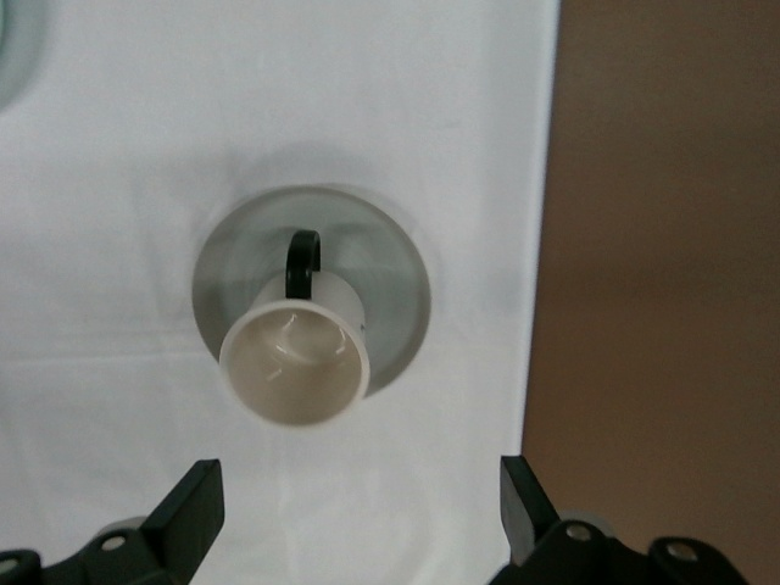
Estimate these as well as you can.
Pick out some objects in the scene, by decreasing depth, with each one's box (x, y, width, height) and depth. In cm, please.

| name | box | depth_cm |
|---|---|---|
| white mug | [219, 230, 151, 195] | 38.9 |
| gray plate | [193, 186, 237, 208] | 35.6 |

